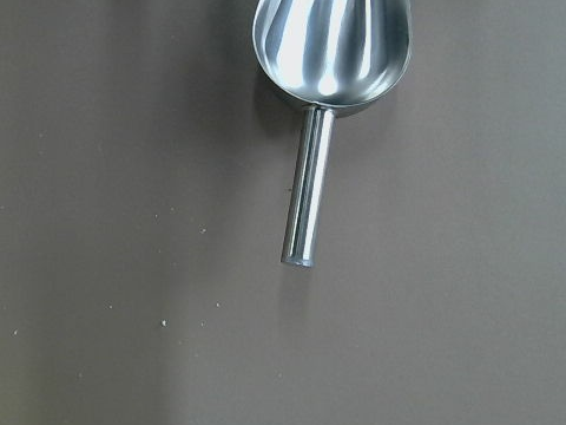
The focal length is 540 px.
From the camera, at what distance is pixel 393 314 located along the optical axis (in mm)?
373

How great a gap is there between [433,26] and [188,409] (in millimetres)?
309

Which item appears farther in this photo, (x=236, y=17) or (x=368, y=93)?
(x=236, y=17)

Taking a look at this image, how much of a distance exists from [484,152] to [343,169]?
9.7 cm

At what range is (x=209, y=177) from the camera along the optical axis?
36.6cm

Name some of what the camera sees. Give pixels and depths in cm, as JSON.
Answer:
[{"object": "metal scoop", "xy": [334, 28], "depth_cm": 35.7}]

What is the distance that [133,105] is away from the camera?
364 mm

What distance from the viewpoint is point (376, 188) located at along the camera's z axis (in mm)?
376

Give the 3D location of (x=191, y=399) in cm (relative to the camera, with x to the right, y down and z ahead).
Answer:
(-6.1, 12.4, 35.9)

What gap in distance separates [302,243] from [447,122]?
146 mm

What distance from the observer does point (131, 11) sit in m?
0.37

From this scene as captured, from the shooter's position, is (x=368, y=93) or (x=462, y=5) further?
(x=462, y=5)

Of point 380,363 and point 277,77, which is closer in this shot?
point 277,77

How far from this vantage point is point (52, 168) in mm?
358

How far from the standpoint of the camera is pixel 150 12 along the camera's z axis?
36.8cm

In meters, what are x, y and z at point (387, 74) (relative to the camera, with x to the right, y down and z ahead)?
(0.065, -0.085, 0.343)

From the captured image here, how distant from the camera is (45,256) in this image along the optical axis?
35.5 centimetres

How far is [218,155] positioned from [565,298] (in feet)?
0.83
